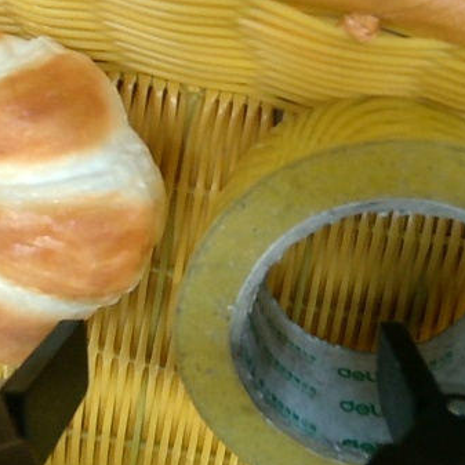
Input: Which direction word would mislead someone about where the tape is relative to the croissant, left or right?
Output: left
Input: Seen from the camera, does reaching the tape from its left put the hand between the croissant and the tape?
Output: yes
